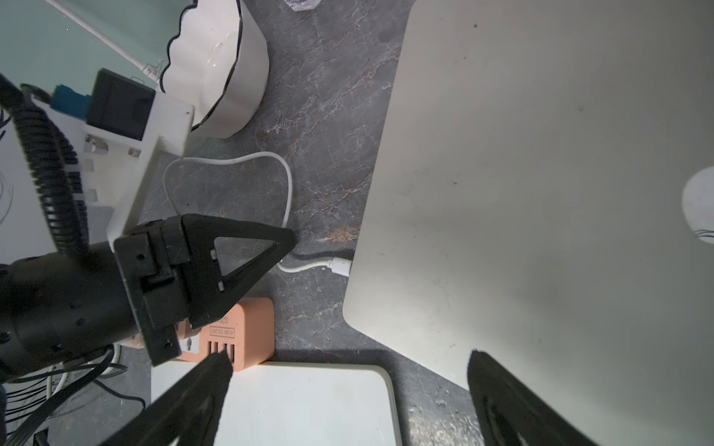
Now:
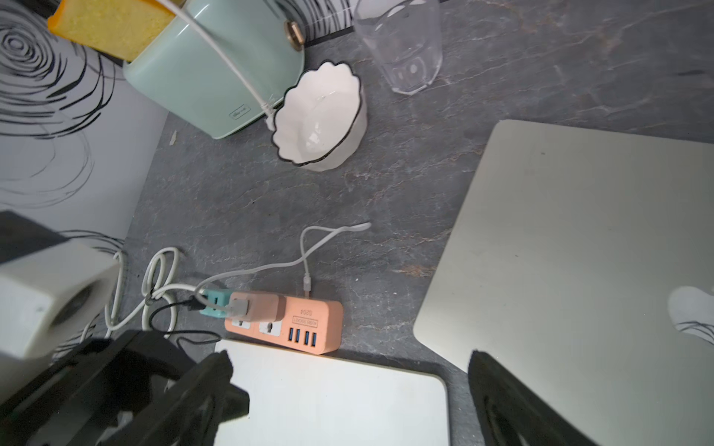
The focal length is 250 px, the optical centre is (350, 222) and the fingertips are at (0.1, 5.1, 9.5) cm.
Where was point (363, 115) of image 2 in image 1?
[261, 50]
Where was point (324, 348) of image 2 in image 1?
[245, 361]
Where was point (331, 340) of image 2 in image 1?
[258, 346]
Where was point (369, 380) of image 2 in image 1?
[305, 385]
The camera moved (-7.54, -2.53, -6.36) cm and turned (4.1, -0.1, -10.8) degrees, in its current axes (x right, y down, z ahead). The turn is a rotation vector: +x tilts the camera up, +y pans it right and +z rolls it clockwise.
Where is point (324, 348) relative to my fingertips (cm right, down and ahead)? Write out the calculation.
Same point in image 1: (245, 361)
Lens distortion: small
With the camera's turn undone = (245, 361) rotated by (-4.1, 0.1, 10.8) degrees = (214, 362)
Disparity in x = 214 - 324 = -110 px
Pixels from centre = 214 - 350 = -136 px
Depth = (focal length * move right - pixels from centre * move ahead) / disparity = (250 * (-7.54) - (-136) * (-6.36)) / (-110) = (-1885 - 864.96) / (-110) = -2749.96 / (-110) = 25.0 cm
Right of the camera ≈ -2.5 cm
Down from the camera ≈ 11.8 cm
From the fingertips = (right, down, depth) - fingertips = (-2.5, 11.8, 25.0) - (0.1, 5.1, 9.5) = (-2.6, 6.7, 15.5) cm
Between the fingers? no
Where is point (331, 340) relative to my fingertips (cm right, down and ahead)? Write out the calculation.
Same point in image 1: (258, 346)
Lens distortion: small
With the camera's turn undone = (258, 346) rotated by (-4.1, 0.1, 10.8) degrees = (231, 348)
Disparity in x = 231 - 331 = -100 px
Pixels from centre = 231 - 350 = -119 px
Depth = (focal length * move right - pixels from centre * move ahead) / disparity = (250 * (-7.54) - (-119) * (-6.36)) / (-100) = (-1885 - 756.84) / (-100) = -2641.84 / (-100) = 26.4 cm
Right of the camera ≈ -1.9 cm
Down from the camera ≈ 11.7 cm
From the fingertips = (right, down, depth) - fingertips = (-1.9, 11.7, 26.4) - (0.1, 5.1, 9.5) = (-2.0, 6.6, 16.9) cm
Between the fingers? no
